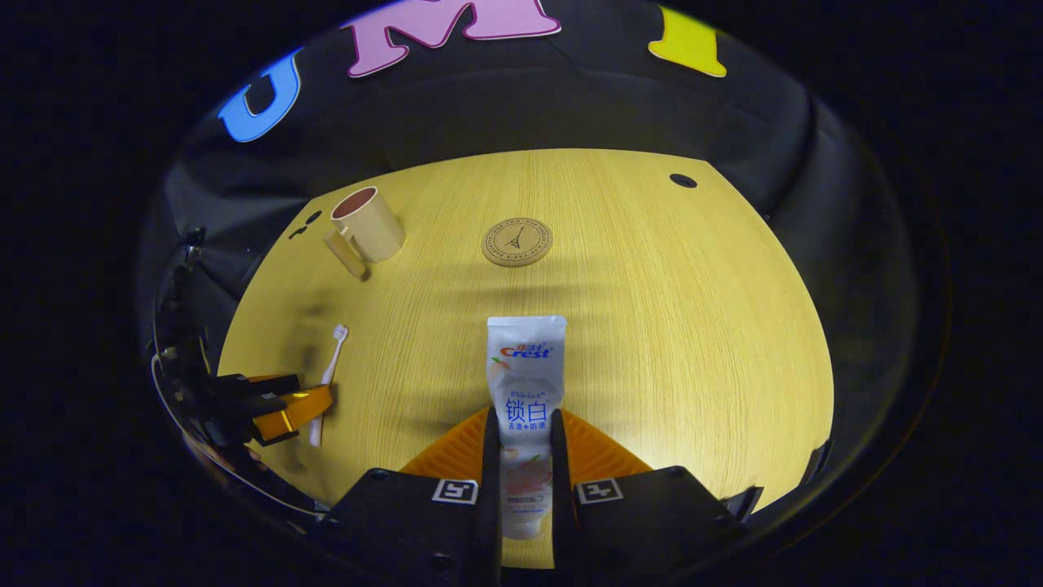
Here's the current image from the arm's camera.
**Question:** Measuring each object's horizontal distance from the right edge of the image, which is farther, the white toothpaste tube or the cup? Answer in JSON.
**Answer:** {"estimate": "the cup"}

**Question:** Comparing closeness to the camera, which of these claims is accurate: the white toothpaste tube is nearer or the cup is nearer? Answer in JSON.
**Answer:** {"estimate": "the white toothpaste tube is nearer"}

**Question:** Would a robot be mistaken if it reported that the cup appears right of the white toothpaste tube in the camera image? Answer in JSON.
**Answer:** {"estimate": "yes"}

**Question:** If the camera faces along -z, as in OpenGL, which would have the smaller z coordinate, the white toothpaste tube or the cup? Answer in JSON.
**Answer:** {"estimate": "the cup"}

